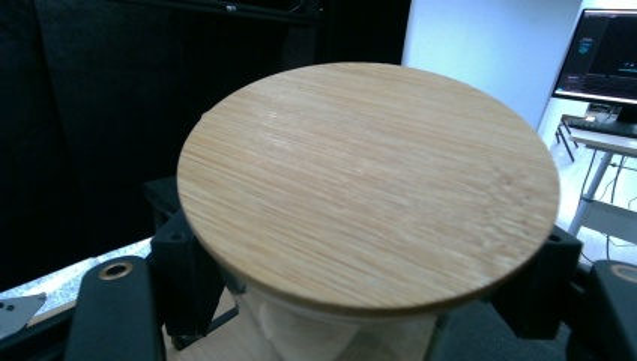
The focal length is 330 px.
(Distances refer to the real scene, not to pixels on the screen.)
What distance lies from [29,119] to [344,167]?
1.197 meters

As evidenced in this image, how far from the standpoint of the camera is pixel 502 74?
1501 mm

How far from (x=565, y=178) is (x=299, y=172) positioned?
3.616 meters

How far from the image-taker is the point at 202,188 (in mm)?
66

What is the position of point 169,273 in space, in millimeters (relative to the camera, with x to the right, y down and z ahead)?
(-32, 20, 71)

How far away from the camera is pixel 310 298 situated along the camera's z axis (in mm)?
49

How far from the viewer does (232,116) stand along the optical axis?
8.4 cm

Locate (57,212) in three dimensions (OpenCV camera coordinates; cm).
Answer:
(-84.2, 10.8, 105.2)

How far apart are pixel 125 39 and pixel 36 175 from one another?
0.490m

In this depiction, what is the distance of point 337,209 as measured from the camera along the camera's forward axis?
2.41 inches

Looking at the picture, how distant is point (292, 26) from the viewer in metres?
1.416

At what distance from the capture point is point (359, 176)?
67 millimetres

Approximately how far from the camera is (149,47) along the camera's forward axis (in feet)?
3.490

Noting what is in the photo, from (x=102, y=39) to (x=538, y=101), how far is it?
1706 mm

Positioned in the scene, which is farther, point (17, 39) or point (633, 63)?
point (633, 63)

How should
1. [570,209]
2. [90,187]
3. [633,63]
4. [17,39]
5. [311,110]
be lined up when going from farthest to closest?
[570,209] > [633,63] > [90,187] > [17,39] > [311,110]

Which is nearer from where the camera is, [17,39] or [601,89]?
[17,39]

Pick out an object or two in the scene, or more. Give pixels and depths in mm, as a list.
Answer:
- bamboo lid (368, 184): 66 mm
